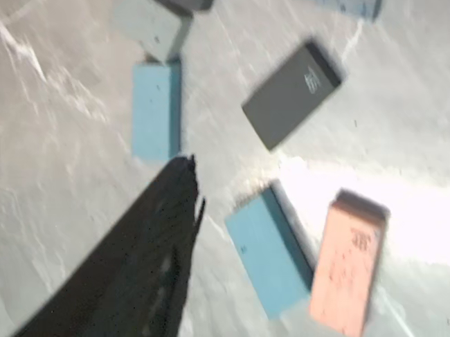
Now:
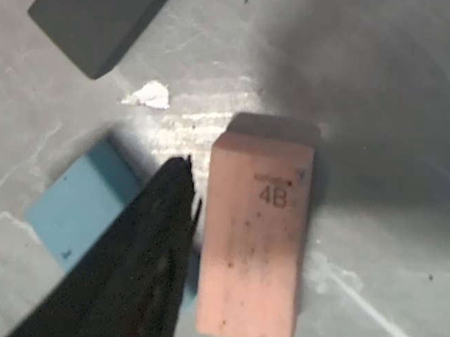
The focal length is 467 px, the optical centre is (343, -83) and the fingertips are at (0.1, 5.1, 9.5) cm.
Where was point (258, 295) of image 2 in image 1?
[345, 301]
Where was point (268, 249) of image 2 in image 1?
[353, 275]
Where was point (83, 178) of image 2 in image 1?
[259, 209]
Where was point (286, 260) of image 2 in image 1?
[362, 284]
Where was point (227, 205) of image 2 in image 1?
[333, 242]
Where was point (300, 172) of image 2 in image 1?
[375, 232]
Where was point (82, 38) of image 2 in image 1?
[266, 127]
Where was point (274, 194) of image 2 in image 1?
[360, 241]
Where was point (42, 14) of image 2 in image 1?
[248, 110]
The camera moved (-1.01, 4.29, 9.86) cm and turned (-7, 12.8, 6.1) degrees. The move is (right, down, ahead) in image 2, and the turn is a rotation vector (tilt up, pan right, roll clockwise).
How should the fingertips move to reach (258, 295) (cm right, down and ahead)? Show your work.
In image 1: (345, 301)
Lens distortion: small, but non-square pixels can throw off triangulation
Depth ≈ 11.5 cm
Right of the camera ≈ -2.1 cm
Down from the camera ≈ 8.7 cm
From the fingertips = (right, down, depth) − fingertips = (-2.1, 8.7, 11.5) − (0.1, 5.1, 9.5) = (-2.2, 3.6, 2.0) cm
Would closing now pinch that exact spot? no
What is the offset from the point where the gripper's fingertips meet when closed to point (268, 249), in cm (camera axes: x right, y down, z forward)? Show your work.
In image 1: (353, 275)
Lens distortion: small, but non-square pixels can throw off triangulation
Depth ≈ 11.4 cm
Right of the camera ≈ -1.8 cm
Down from the camera ≈ 7.6 cm
From the fingertips = (right, down, depth) − fingertips = (-1.8, 7.6, 11.4) − (0.1, 5.1, 9.5) = (-1.9, 2.5, 1.9) cm
Would closing now pinch that exact spot? no
